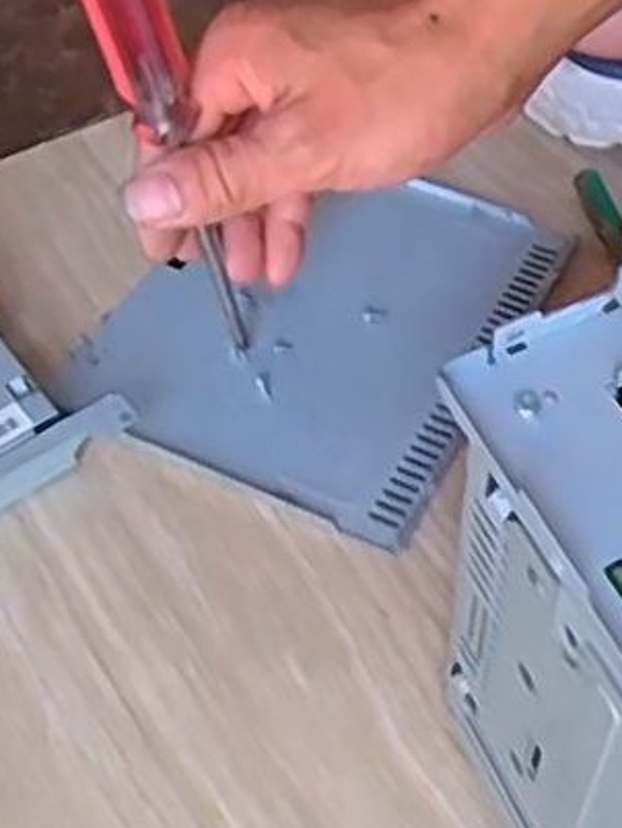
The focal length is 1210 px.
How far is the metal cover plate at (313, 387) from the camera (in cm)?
49.8
